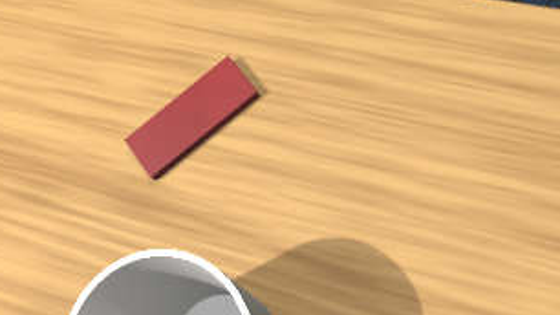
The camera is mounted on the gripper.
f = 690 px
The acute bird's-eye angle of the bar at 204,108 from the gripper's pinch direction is 38 deg.
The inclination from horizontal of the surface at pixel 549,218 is 0 deg.
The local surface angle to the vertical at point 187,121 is 90 deg.
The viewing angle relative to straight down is 20 deg.
